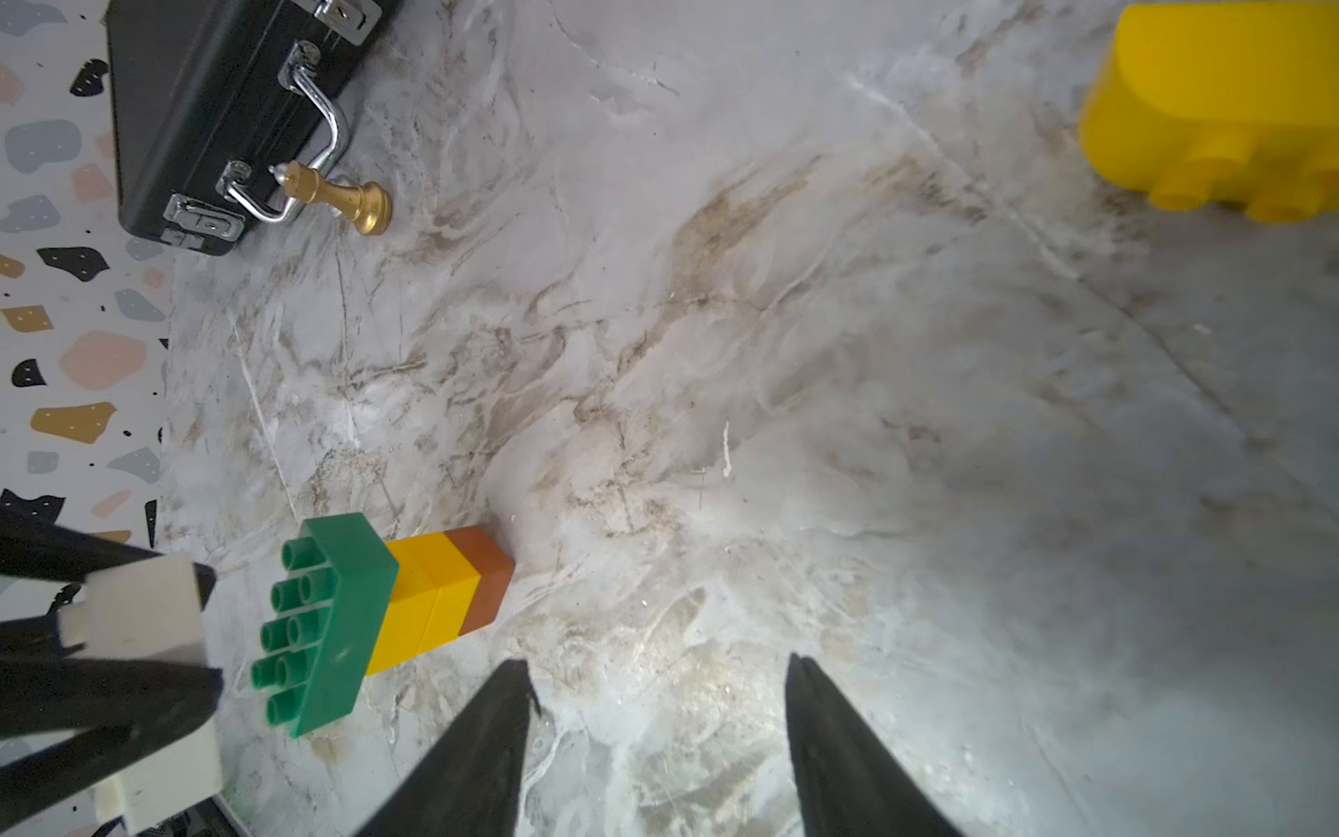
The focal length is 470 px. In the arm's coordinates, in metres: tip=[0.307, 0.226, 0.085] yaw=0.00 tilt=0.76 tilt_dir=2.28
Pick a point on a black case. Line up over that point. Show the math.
Black case: at (202, 106)
Where the gripper would land: (774, 597)
Offset right in the picture: about -0.332 m
Offset up in the picture: about 0.241 m
Picture right, in the arm's axes = (cos(yaw), sin(yaw)) = (cos(0.00), sin(0.00)) = (1.000, 0.000)
Picture up, in the arm's axes = (-sin(yaw), cos(yaw)) = (0.000, 1.000)
Move = offset right * picture right + offset up * picture up = -0.332 * (1.000, 0.000) + 0.241 * (0.000, 1.000) = (-0.332, 0.241) m
New position = tip + move = (0.307, 0.226) + (-0.332, 0.241) = (-0.025, 0.467) m
Length of the move = sqrt((-0.332)^2 + 0.241^2) = 0.410 m
Lined up before moving (within 0.02 m)? 0.410 >= 0.02, so no
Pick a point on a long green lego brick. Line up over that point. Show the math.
Long green lego brick: at (332, 597)
Where the gripper would land: (774, 597)
Offset right in the picture: about -0.117 m
Offset up in the picture: about 0.001 m
Picture right, in the arm's axes = (cos(yaw), sin(yaw)) = (cos(0.00), sin(0.00)) = (1.000, 0.000)
Picture up, in the arm's axes = (-sin(yaw), cos(yaw)) = (0.000, 1.000)
Move = offset right * picture right + offset up * picture up = -0.117 * (1.000, 0.000) + 0.001 * (0.000, 1.000) = (-0.117, 0.001) m
New position = tip + move = (0.307, 0.226) + (-0.117, 0.001) = (0.190, 0.227) m
Length of the move = sqrt((-0.117)^2 + 0.001^2) = 0.117 m
Lined up before moving (within 0.02 m)? 0.117 >= 0.02, so no
